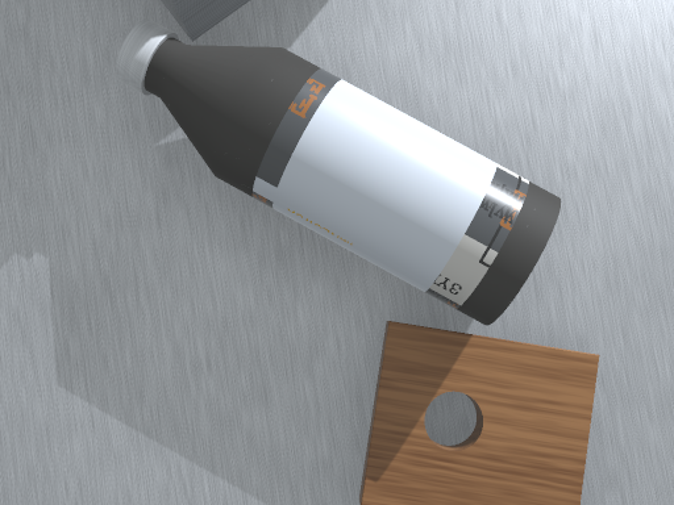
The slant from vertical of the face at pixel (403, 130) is 52 deg.
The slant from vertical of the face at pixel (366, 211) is 57 deg.
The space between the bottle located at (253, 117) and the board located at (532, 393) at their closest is 0.8 centimeters.
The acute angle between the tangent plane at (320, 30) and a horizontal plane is 0 deg.
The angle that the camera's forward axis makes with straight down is 5 deg.
